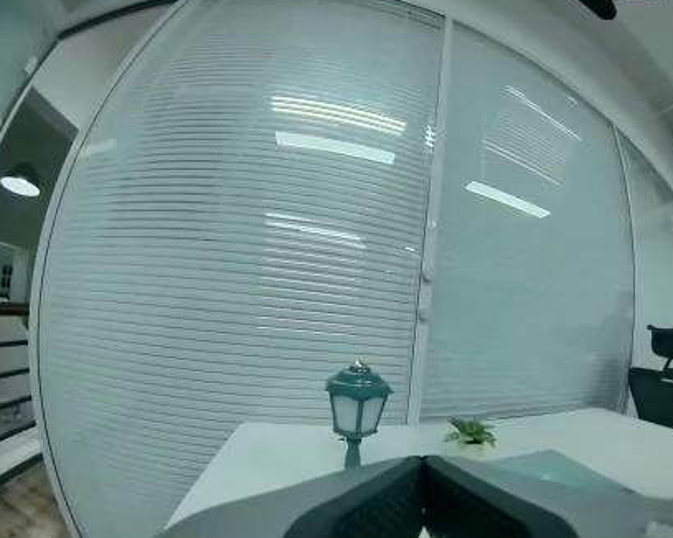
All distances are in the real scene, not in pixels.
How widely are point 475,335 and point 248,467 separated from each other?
1.915 feet

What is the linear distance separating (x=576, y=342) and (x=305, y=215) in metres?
0.938

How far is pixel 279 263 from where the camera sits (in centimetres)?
58.0

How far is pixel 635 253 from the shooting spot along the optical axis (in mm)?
649

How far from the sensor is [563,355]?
0.553m

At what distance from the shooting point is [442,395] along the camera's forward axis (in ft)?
1.735

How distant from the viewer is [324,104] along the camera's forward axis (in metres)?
0.677

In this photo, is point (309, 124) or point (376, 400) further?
point (309, 124)

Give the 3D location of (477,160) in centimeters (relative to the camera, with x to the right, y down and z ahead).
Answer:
(39.5, -34.6, 66.3)

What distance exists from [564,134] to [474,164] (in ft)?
1.917

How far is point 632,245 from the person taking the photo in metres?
0.662

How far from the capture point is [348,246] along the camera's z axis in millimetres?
594

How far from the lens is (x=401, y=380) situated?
531 millimetres

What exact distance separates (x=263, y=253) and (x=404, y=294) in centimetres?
33.7

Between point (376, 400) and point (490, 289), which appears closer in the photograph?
point (376, 400)

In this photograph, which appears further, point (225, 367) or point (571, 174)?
point (571, 174)

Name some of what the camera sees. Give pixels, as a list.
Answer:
- folder [566,469]

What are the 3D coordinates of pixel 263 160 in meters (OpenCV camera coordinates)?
(-0.185, -0.265, 0.632)
